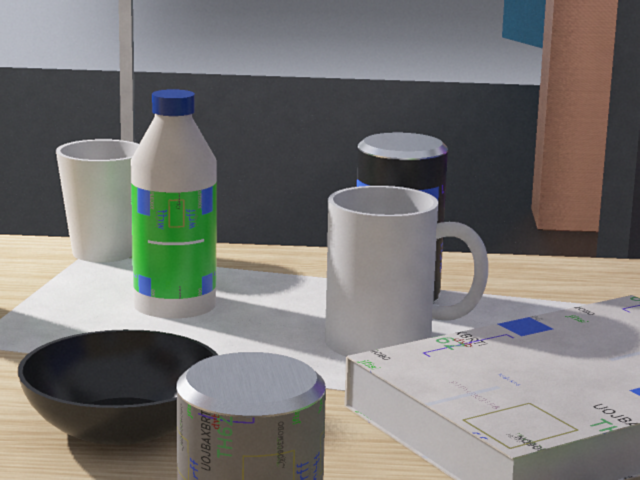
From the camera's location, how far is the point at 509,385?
33.88 inches

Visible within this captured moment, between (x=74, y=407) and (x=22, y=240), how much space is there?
43.5cm

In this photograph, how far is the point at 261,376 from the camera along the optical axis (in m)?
0.643

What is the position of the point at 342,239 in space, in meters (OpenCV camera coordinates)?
(0.015, 0.000, 0.968)

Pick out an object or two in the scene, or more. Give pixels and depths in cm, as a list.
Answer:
- book (514, 396): 84.5 cm
- bowl (110, 381): 91.2 cm

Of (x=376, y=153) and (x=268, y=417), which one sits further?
(x=376, y=153)

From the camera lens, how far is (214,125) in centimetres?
473.9

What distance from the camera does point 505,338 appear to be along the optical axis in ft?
3.063

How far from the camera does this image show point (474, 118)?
16.173 feet

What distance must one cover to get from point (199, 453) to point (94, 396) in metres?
0.290

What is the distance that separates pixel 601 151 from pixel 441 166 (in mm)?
2655

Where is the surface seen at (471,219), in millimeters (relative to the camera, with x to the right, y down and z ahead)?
(395, -53, 3782)

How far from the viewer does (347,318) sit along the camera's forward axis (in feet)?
3.216

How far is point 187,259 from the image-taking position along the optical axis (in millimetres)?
1039

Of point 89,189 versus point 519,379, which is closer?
point 519,379

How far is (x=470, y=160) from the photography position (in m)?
4.376

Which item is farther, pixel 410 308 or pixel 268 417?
pixel 410 308

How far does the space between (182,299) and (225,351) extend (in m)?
0.073
